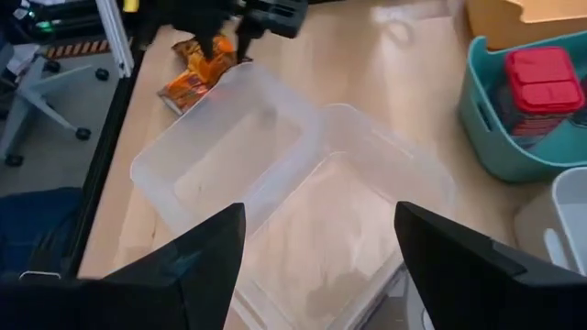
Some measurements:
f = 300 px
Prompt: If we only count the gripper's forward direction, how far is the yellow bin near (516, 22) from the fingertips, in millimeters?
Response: Roughly 257 millimeters ahead of the tips.

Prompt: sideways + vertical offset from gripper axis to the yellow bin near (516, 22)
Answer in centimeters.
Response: To center the yellow bin near (516, 22) on the tool axis, the gripper moves 23.3 centimeters right and 8.9 centimeters up.

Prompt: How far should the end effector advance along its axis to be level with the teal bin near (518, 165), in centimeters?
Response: Roughly 14.3 centimeters ahead of the tips.

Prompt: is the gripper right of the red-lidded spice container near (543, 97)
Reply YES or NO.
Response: NO

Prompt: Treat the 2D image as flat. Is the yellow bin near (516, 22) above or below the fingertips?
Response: In the 2D image, the yellow bin near (516, 22) is above the fingertips.

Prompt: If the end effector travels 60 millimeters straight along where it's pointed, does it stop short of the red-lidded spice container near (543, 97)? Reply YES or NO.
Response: YES

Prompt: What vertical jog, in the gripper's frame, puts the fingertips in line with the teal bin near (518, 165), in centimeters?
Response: In the tool frame, the vertical correction needed to align with the teal bin near (518, 165) is 3.4 centimeters down.

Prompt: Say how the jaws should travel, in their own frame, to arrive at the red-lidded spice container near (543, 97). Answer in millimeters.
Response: The gripper should go 199 millimeters right, 23 millimeters up and 153 millimeters forward.

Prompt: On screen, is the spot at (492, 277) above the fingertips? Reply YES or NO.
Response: NO.

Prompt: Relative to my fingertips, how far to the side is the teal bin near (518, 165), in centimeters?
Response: About 18.7 centimeters right, I think.

